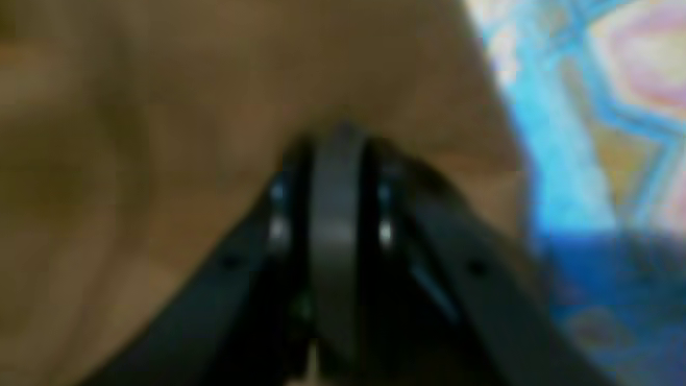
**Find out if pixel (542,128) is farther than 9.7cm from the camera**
Yep.

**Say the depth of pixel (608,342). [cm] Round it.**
14

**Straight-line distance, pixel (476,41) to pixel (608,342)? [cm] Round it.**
8

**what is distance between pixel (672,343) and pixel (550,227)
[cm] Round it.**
4

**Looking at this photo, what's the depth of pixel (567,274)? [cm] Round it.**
14

